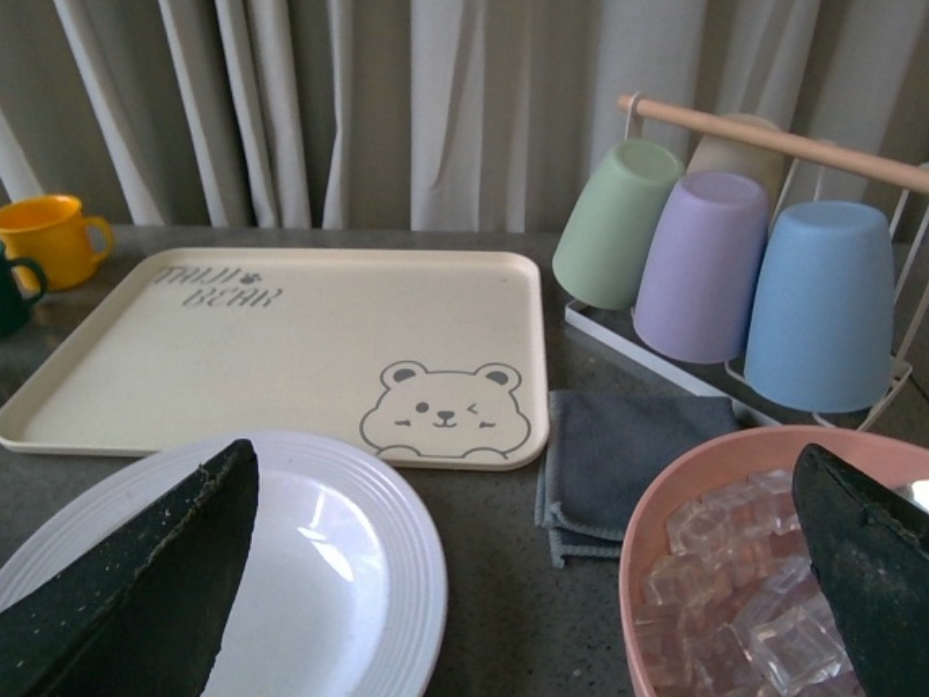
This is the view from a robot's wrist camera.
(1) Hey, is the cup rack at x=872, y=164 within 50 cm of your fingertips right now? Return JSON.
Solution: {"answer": true}
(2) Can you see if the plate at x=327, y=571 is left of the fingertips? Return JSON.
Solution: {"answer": true}
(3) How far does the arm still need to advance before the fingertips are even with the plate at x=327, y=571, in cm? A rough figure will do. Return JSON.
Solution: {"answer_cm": 15}
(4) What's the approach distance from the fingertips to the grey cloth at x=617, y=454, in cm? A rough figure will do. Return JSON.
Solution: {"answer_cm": 23}
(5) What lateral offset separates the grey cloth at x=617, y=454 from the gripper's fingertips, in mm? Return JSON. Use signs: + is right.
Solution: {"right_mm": 81}
